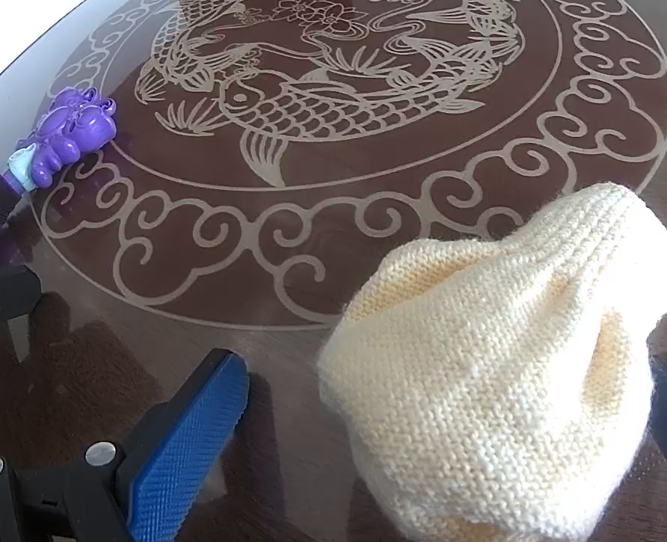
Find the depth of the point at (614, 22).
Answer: around 18 cm
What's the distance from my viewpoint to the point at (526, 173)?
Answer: around 14 cm
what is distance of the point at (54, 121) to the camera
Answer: around 18 cm
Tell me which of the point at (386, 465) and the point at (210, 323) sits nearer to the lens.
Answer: the point at (386, 465)
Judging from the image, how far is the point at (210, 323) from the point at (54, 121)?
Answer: around 13 cm
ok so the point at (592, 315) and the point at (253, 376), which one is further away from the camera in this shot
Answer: the point at (253, 376)
